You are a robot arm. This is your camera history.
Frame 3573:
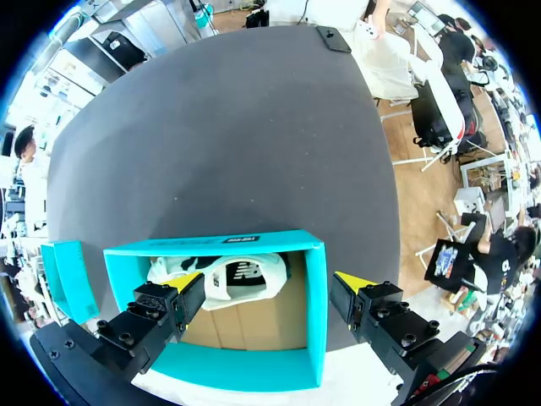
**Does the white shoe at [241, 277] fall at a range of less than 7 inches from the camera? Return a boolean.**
False

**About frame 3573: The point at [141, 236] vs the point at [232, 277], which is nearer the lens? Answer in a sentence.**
Between the point at [141, 236] and the point at [232, 277], the one that comes first in depth is the point at [232, 277].

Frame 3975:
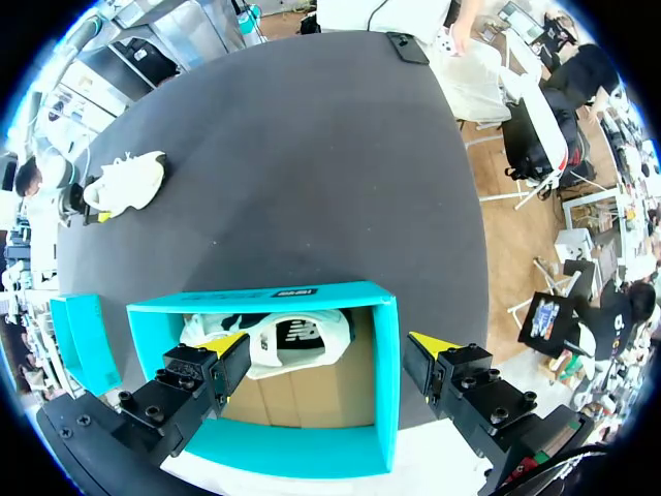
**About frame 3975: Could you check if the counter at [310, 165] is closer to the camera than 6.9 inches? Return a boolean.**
False

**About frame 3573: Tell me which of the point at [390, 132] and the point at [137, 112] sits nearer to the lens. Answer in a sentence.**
Of the point at [390, 132] and the point at [137, 112], the one in front from the camera's view is the point at [137, 112].

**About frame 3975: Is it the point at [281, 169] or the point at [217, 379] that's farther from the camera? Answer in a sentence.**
Ranking the point at [281, 169] and the point at [217, 379] by depth, the farther comes out as the point at [281, 169].

